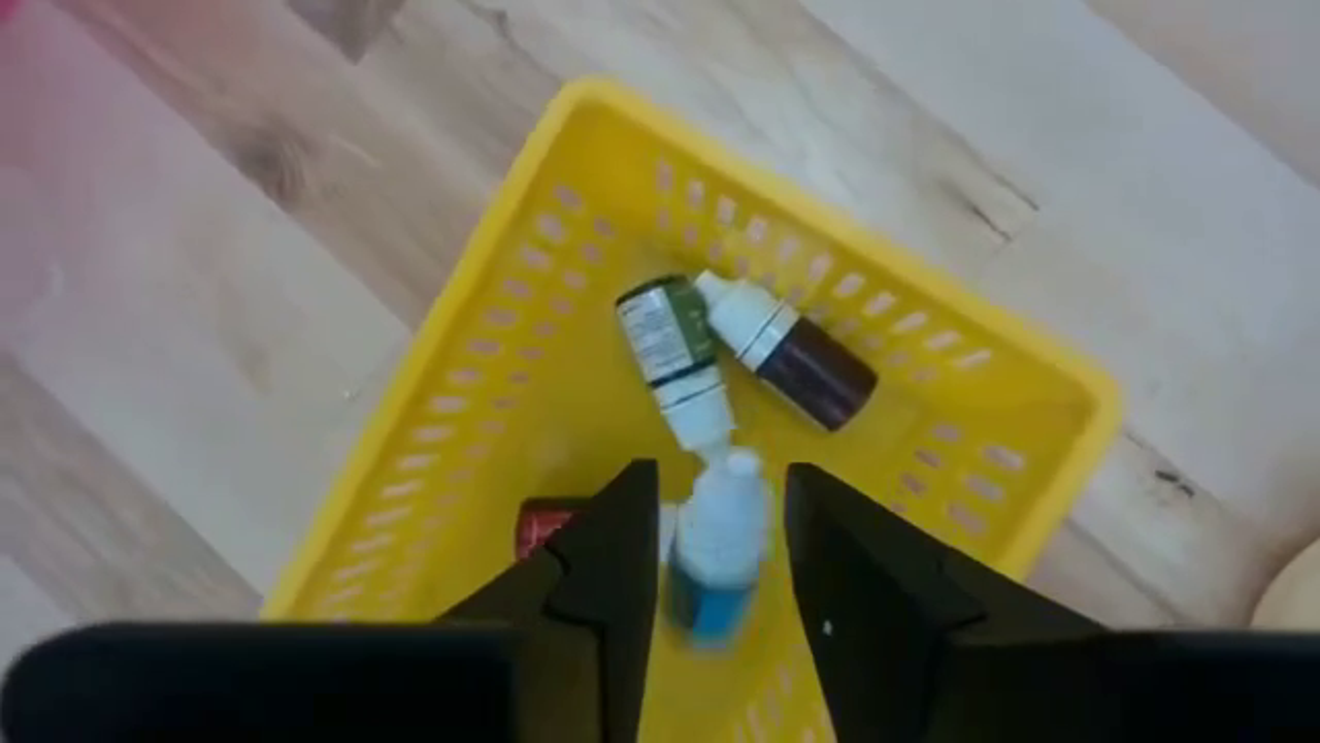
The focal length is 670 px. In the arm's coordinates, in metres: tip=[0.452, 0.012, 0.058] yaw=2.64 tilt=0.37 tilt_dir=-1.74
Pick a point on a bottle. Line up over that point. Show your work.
Bottle: at (780, 343)
Spot straight below the gripper: (732, 449)
Gap right in the image ≈ 0.011 m
Gap up in the image ≈ 0.025 m
Image right, in the arm's axes = (cos(yaw), sin(yaw)) = (cos(2.64), sin(2.64)) = (-0.877, 0.481)
Image up, in the arm's axes = (-sin(yaw), cos(yaw)) = (-0.481, -0.877)
Move = gap right × image right + gap up × image up = 0.011 × (-0.877, 0.481) + 0.025 × (-0.481, -0.877) = (-0.022, -0.017) m
Goal = tip + move = (0.452, 0.012) + (-0.022, -0.017) = (0.430, -0.005) m
Distance to move = √((-0.022)² + (-0.017)²) = 0.028 m
Lined up before the move (within 0.02 m)? 0.028 ≥ 0.02, so no
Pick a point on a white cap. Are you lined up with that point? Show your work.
White cap: at (749, 318)
Spot straight below the gripper: (732, 449)
Gap right in the image ≈ 0.005 m
Gap up in the image ≈ 0.031 m
Image right, in the arm's axes = (cos(yaw), sin(yaw)) = (cos(2.64), sin(2.64)) = (-0.877, 0.481)
Image up, in the arm's axes = (-sin(yaw), cos(yaw)) = (-0.481, -0.877)
Move = gap right × image right + gap up × image up = 0.005 × (-0.877, 0.481) + 0.031 × (-0.481, -0.877) = (-0.019, -0.025) m
Goal = tip + move = (0.452, 0.012) + (-0.019, -0.025) = (0.433, -0.013) m
Distance to move = √((-0.019)² + (-0.025)²) = 0.031 m
Lined up (within 0.02 m)? 0.031 ≥ 0.02, so no
